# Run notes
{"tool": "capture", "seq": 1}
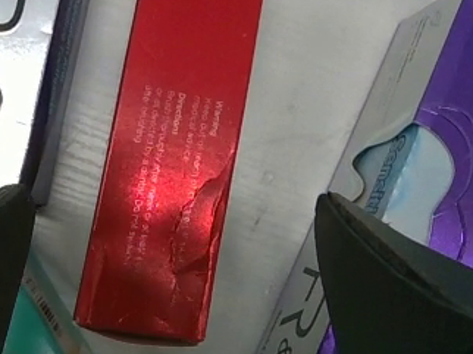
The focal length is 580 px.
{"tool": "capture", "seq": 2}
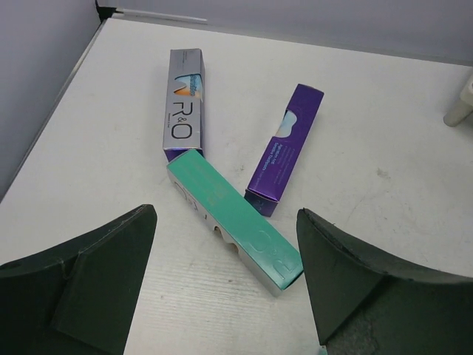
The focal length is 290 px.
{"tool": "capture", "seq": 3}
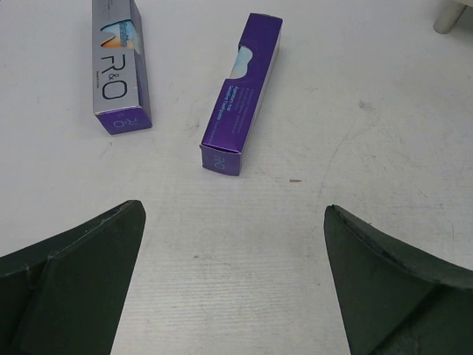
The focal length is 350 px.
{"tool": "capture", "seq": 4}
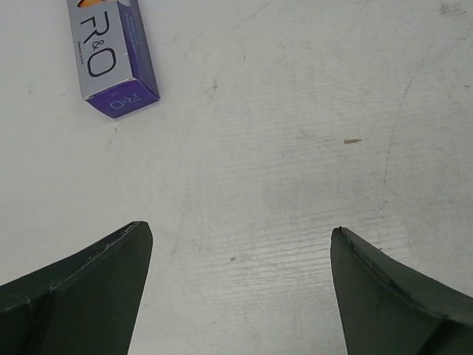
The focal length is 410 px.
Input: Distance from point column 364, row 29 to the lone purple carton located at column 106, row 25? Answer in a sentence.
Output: The lone purple carton located at column 106, row 25 and point column 364, row 29 sit about 21.2 cm from each other.
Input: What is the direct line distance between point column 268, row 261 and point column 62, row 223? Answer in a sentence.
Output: The actual distance between point column 268, row 261 and point column 62, row 223 is close to 18.2 cm.
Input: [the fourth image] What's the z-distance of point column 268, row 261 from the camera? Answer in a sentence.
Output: From the lens, point column 268, row 261 is about 28.8 cm away.
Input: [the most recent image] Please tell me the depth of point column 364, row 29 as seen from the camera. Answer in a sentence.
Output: The depth of point column 364, row 29 is 32.1 cm.
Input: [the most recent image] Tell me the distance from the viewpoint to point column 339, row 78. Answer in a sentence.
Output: The picture puts point column 339, row 78 at a depth of 31.5 cm.
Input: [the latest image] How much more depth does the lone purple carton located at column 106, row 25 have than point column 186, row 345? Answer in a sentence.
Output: With point column 186, row 345 set to zero depth, the lone purple carton located at column 106, row 25 sits at 5.7 cm.
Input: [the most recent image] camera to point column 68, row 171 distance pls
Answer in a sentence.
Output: The camera depth at point column 68, row 171 is 36.1 cm.
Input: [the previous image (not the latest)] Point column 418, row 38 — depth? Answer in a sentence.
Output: Seen from the camera, point column 418, row 38 lies at a depth of 43.7 cm.
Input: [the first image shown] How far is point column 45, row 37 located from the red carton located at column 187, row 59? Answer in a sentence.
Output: The red carton located at column 187, row 59 lies at a distance from point column 45, row 37 of about 4.6 cm.
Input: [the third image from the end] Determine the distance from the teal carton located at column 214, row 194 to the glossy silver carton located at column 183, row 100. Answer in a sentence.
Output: A straight line from the teal carton located at column 214, row 194 to the glossy silver carton located at column 183, row 100 would be 15.0 cm long.
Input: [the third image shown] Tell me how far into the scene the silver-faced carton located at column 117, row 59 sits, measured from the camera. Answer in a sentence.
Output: The camera depth at the silver-faced carton located at column 117, row 59 is 37.5 cm.
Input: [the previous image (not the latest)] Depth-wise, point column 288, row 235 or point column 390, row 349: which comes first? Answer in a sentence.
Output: Between point column 288, row 235 and point column 390, row 349, the one closer to the camera is point column 390, row 349.
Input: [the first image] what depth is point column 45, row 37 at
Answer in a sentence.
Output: Point column 45, row 37 lies at roughly 17.7 cm from the camera.
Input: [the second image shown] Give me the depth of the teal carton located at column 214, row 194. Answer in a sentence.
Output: Relative to the camera, the teal carton located at column 214, row 194 sits at a depth of 31.8 cm.
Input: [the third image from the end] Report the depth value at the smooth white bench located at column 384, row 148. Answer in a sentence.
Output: The smooth white bench located at column 384, row 148 has a depth from the camera of 41.8 cm.
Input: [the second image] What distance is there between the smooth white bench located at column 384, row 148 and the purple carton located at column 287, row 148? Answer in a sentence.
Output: In the real scene, the smooth white bench located at column 384, row 148 and the purple carton located at column 287, row 148 are separated by 16.8 cm, point to point.
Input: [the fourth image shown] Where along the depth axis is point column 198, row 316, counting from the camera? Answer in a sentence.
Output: Point column 198, row 316 sits 29.1 cm from the camera.
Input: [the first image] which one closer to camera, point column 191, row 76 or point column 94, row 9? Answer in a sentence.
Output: Out of point column 191, row 76 and point column 94, row 9, closest to the camera is point column 191, row 76.
